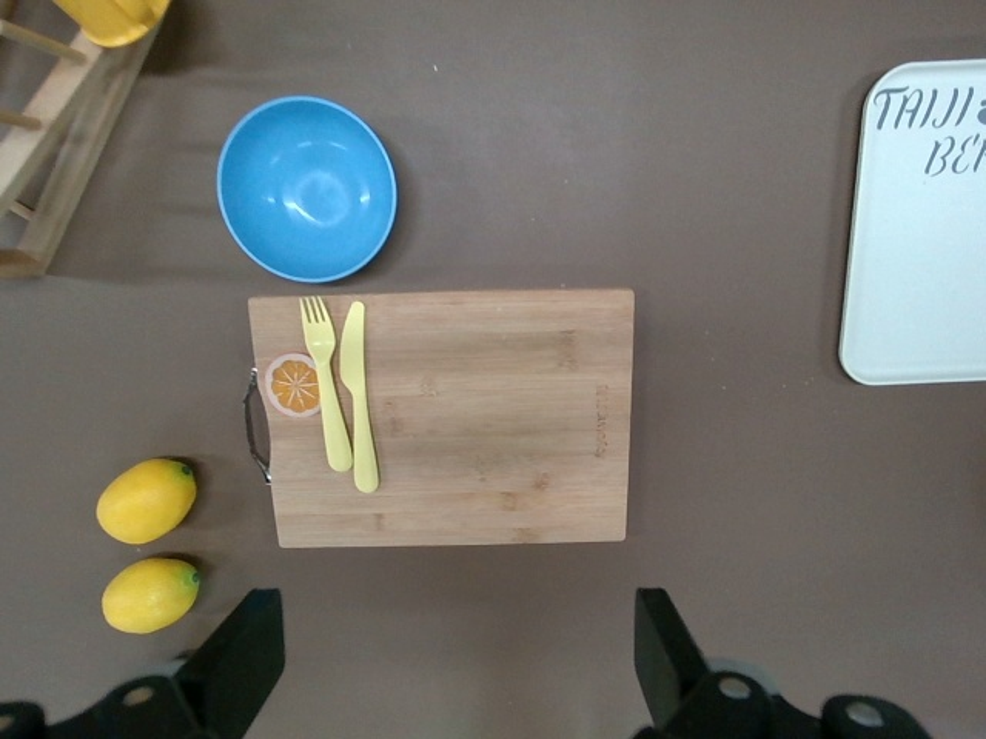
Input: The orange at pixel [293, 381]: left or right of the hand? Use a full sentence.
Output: The orange at pixel [293, 381] is positioned to the gripper's left.
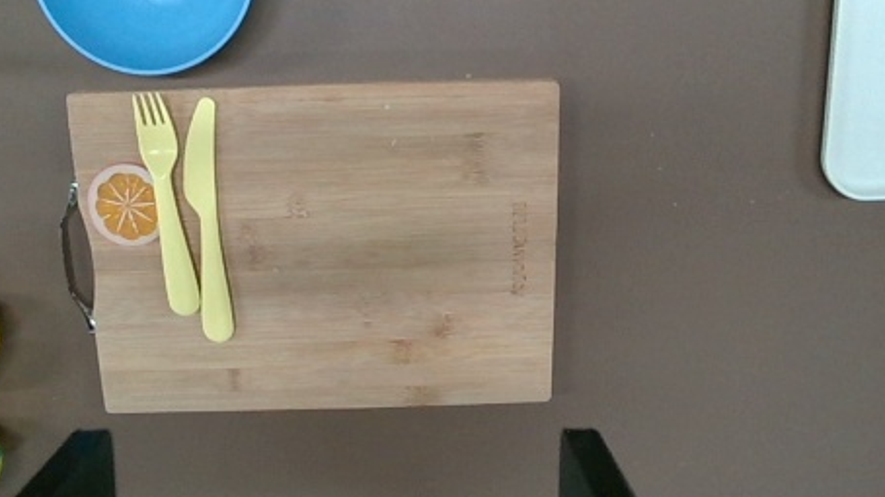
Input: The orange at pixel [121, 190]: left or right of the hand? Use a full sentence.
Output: The orange at pixel [121, 190] is positioned to the gripper's left.
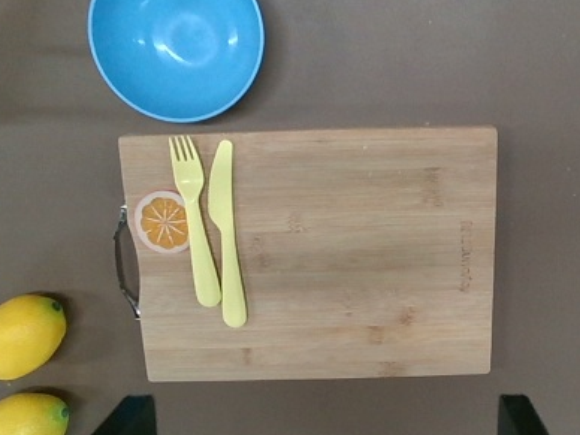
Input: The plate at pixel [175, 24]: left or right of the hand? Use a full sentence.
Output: The plate at pixel [175, 24] is positioned to the gripper's left.
